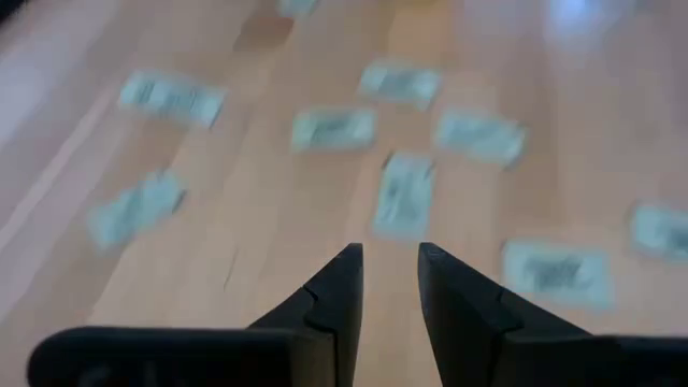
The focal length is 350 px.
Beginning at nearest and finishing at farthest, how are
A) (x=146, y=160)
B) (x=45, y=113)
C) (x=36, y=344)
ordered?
(x=36, y=344) → (x=146, y=160) → (x=45, y=113)

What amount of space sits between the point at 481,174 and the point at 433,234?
0.061m

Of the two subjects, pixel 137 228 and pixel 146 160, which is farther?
pixel 146 160

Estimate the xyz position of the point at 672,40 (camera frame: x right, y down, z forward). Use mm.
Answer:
(294, -142, 312)

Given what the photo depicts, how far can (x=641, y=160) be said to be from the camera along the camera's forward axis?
25.2cm

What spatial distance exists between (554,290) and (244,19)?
351mm

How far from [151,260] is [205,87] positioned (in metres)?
0.155

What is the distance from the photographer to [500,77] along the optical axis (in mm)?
295

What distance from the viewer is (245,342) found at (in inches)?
1.38

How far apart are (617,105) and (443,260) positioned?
0.283 m

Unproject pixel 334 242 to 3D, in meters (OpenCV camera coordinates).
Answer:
(-0.008, 0.029, 0.228)

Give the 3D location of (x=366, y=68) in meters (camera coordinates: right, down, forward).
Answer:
(0.017, -0.113, 0.305)

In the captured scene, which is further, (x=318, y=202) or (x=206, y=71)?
(x=206, y=71)

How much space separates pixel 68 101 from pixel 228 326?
249 millimetres

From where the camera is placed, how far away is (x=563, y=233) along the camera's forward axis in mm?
226

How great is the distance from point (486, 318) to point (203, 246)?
0.676 ft

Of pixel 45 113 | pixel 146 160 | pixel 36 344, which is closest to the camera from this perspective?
pixel 36 344

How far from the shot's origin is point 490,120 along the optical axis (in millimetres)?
273

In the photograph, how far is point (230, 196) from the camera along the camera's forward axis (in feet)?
0.811

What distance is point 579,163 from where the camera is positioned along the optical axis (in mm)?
252

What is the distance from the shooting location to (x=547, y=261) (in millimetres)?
217

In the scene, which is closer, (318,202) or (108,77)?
(318,202)

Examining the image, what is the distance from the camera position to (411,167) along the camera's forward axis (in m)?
0.254
